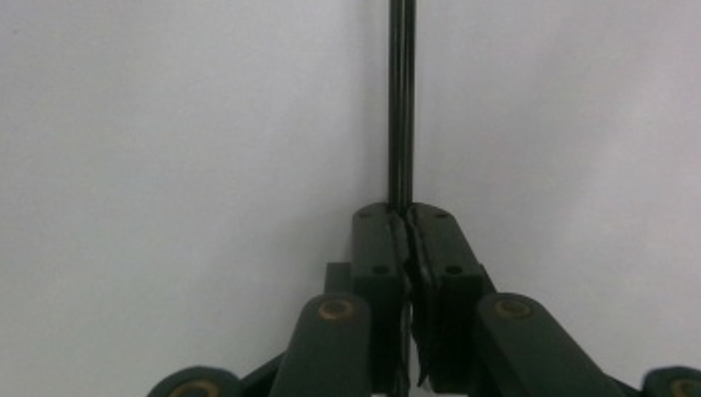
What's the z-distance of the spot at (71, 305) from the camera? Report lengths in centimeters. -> 11 cm
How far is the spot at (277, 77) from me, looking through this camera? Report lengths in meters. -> 0.11 m
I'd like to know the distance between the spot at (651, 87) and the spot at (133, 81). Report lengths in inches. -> 5 in
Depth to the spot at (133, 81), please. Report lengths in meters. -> 0.11 m
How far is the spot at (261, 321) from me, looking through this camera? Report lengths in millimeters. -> 110 mm
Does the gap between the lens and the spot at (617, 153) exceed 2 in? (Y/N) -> Y
